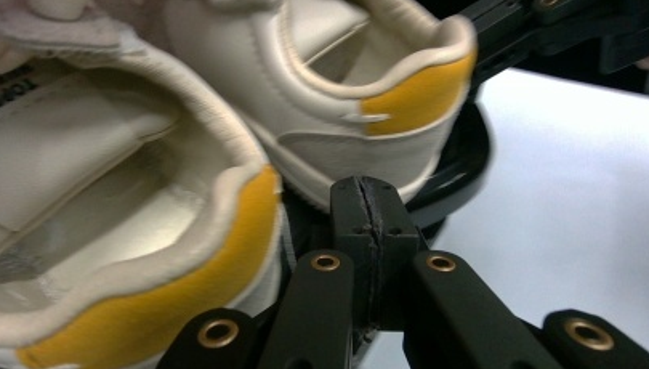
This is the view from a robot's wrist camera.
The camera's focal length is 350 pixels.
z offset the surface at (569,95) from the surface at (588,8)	10 inches
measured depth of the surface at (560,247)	10 inches
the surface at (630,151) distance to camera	12 inches
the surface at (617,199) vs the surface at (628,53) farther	The surface at (617,199)
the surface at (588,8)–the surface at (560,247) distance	8 inches
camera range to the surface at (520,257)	10 inches
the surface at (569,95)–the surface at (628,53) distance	12 inches
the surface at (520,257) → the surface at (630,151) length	7 inches
